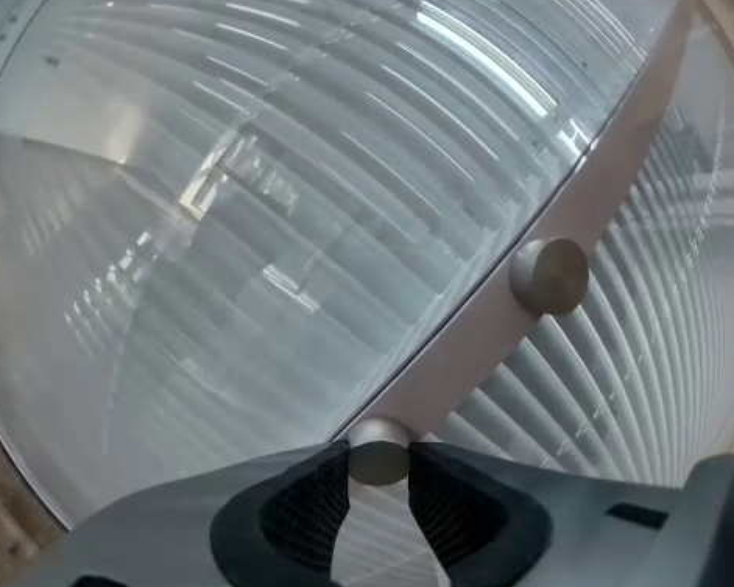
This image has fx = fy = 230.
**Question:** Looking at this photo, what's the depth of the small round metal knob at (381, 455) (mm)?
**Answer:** ~83 mm.

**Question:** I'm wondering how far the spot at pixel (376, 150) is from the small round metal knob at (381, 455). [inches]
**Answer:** ~6 in.

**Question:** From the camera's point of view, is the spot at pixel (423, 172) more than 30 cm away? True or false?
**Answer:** False.

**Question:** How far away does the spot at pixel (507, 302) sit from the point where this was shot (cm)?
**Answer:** ~9 cm.

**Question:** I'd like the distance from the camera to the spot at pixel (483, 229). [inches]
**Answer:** ~5 in.

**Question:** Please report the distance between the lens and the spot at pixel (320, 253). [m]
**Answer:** ~0.12 m.

